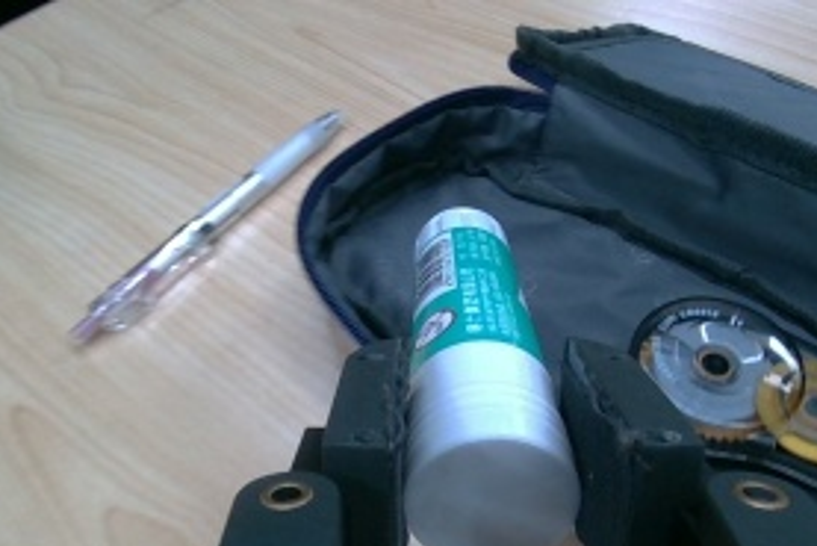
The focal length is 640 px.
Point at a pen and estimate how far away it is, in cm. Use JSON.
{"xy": [128, 302], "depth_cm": 23.4}
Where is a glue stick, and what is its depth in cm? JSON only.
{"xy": [491, 494], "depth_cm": 8.2}
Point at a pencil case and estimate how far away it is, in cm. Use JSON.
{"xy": [688, 184], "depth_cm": 21.4}
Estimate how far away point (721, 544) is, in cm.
6.3
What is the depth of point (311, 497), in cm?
6.7
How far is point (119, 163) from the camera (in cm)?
29.3
